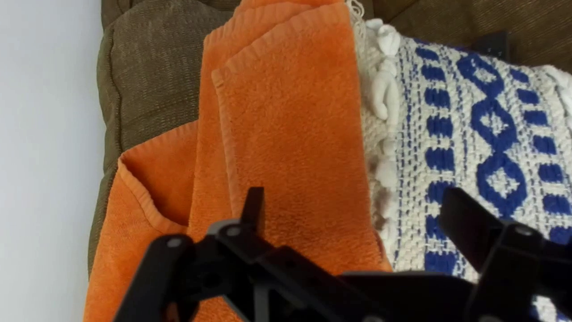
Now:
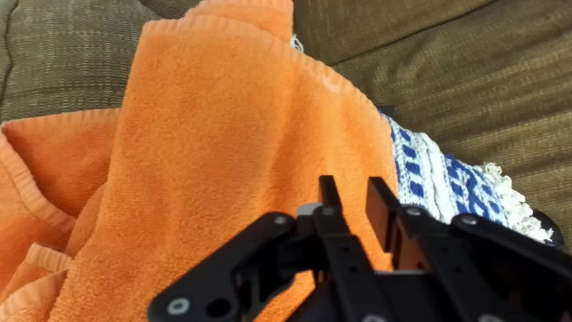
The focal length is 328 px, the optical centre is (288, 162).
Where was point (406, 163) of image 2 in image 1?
[521, 113]
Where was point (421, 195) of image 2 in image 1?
[547, 150]
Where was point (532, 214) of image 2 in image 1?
out of view
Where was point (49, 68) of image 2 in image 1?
[145, 94]
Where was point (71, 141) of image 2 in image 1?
[172, 157]
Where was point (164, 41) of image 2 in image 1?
[216, 52]
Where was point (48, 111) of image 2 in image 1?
[153, 133]
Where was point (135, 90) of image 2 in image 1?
[203, 107]
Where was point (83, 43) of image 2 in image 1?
[165, 63]
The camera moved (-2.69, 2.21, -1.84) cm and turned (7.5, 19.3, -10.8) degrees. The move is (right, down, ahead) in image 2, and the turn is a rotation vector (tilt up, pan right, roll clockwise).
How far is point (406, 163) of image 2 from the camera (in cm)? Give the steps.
In image 1: (521, 113)
Lens distortion: small
Without the rotation = (521, 113) rotated by (-7.5, -19.3, 10.8) degrees = (383, 189)
Disparity in y = 189 - 163 = 26 px
Pixels from centre = 189 - 162 = 27 px
Depth = (focal length * move down - pixels from centre * move ahead) / disparity = (328 * 2.21 - 27 * (-1.84)) / 26 = (724.88 - (-49.68)) / 26 = 774.56 / 26 = 29.8 cm
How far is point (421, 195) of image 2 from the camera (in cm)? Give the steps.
In image 1: (547, 150)
Lens distortion: small
Without the rotation = (547, 150) rotated by (-7.5, -19.3, 10.8) degrees = (398, 223)
Disparity in y = 223 - 195 = 28 px
Pixels from centre = 223 - 162 = 61 px
Depth = (focal length * move down - pixels from centre * move ahead) / disparity = (328 * 2.21 - 61 * (-1.84)) / 28 = (724.88 - (-112.24)) / 28 = 837.12 / 28 = 29.9 cm
